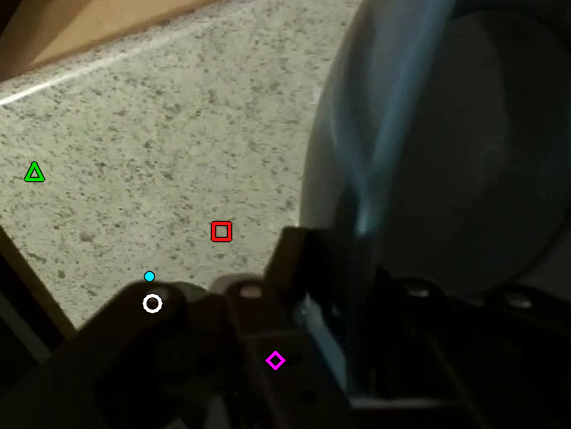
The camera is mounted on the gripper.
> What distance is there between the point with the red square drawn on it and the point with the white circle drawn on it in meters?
0.500 metres
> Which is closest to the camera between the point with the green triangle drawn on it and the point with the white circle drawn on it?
the point with the white circle drawn on it
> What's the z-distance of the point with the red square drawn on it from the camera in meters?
0.617 metres
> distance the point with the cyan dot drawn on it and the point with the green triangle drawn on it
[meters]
0.166 metres
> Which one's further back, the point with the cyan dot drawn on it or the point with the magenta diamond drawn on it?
the point with the cyan dot drawn on it
